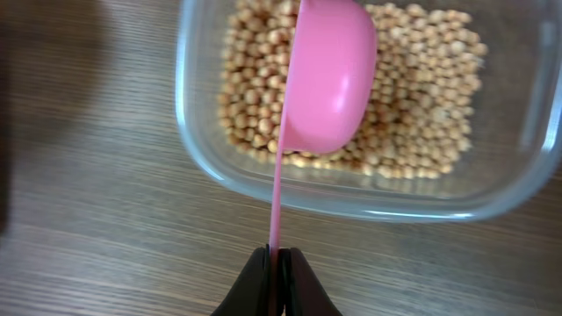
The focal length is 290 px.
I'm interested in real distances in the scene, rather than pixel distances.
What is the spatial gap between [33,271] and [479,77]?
32.5 centimetres

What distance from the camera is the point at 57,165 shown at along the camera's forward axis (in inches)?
8.02

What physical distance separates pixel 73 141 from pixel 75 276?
4.02 inches

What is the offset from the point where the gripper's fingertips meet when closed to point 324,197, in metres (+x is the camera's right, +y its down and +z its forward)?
(0.020, -0.018, 0.029)

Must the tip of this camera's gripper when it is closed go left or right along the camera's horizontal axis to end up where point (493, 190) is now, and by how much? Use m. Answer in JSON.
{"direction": "right", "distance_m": 0.093}

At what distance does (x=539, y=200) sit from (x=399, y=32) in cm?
14.8

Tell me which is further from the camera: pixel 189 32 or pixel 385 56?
pixel 385 56

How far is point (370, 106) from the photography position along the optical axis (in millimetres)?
159

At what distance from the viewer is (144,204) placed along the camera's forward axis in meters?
0.203

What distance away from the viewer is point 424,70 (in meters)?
0.155

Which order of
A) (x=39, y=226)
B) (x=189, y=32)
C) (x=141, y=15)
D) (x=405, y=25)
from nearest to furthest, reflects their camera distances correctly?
(x=189, y=32)
(x=405, y=25)
(x=141, y=15)
(x=39, y=226)

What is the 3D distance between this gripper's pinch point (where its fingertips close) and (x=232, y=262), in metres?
0.120

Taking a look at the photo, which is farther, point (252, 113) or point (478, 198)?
point (252, 113)

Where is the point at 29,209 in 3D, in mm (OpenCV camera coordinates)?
(-184, 38, 209)

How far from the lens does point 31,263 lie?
0.700ft

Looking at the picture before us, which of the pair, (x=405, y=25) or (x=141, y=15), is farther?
(x=141, y=15)

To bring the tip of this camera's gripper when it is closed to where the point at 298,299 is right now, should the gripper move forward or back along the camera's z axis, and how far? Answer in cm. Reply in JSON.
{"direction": "back", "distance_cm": 3.4}

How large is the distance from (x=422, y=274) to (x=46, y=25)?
312mm

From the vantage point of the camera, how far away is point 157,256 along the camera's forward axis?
0.206m

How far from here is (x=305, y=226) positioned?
19.7 cm

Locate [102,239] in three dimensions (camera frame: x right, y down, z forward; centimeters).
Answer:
(-12.9, 6.0, 20.8)

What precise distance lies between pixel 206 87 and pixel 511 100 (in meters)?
0.140

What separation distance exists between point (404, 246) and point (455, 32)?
0.444 ft

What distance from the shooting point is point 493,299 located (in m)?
0.195

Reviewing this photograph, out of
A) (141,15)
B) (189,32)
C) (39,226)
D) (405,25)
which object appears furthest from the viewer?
(39,226)

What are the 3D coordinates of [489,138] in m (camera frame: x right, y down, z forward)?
(0.104, -0.010, 0.139)

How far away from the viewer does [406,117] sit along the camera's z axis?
0.157m
